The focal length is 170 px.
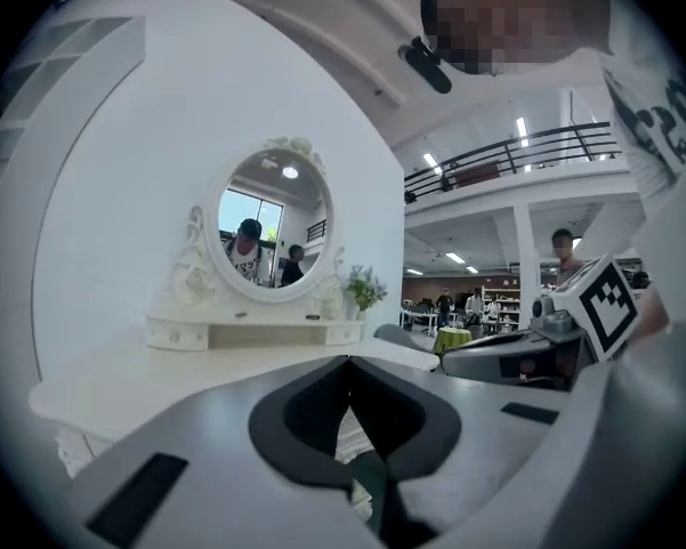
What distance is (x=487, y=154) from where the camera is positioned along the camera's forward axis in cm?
226.7

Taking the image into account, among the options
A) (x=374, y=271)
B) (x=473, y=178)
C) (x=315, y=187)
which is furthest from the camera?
(x=473, y=178)

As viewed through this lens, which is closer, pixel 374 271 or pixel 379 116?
pixel 374 271

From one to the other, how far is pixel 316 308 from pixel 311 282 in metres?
0.111

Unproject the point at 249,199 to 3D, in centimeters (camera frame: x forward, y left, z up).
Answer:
(56.5, 34.6, 27.8)

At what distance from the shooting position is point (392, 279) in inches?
44.05

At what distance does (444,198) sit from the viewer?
2.622 m

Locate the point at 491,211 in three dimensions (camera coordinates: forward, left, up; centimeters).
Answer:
(210.4, -231.5, 98.9)

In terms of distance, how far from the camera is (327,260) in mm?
746

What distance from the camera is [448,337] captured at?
2.814m

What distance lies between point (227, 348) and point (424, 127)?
5.435 metres

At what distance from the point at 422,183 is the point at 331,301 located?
4.260m

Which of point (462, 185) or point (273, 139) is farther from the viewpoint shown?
point (462, 185)

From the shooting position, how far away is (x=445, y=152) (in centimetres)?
429.7

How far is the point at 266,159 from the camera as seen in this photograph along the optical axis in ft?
1.926

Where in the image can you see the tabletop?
(191, 381)

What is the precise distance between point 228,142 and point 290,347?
0.785 meters

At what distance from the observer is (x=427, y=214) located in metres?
2.990
